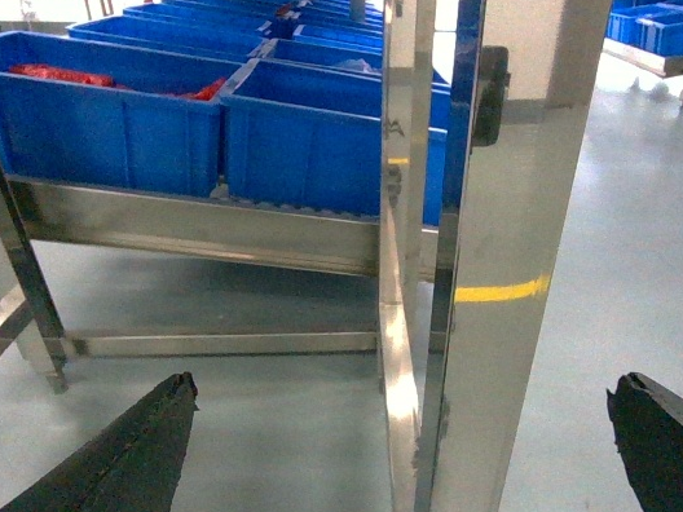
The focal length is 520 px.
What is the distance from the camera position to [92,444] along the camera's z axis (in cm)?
8.0

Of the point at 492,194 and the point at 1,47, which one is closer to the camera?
the point at 492,194

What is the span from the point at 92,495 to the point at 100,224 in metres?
0.871

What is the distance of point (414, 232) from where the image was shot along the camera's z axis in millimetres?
751

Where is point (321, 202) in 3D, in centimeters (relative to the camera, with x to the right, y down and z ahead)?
(-3.5, -9.2, 90.0)

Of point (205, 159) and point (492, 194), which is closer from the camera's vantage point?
point (492, 194)

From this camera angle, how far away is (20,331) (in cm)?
77.5

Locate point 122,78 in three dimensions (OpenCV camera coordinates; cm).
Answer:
(-46.0, -37.3, 109.9)

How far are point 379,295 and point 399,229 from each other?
4.36 inches

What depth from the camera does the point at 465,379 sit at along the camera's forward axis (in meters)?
0.218

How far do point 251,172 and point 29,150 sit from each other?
1.177 feet

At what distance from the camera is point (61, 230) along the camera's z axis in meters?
0.864

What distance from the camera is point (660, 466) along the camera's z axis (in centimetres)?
8.2

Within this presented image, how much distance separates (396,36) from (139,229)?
1.685 feet

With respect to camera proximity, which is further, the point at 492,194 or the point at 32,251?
the point at 32,251

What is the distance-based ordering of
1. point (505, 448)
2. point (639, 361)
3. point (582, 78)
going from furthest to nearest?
point (639, 361) > point (505, 448) > point (582, 78)

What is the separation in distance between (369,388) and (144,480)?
2.766 feet

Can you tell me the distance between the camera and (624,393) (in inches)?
3.68

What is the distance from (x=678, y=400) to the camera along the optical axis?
0.271 feet

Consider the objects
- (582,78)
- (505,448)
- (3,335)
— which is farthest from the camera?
(3,335)

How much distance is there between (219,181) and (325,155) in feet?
0.644

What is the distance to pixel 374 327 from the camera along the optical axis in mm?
948

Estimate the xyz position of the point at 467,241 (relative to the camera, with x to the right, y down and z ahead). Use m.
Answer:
(0.045, -0.005, 0.185)
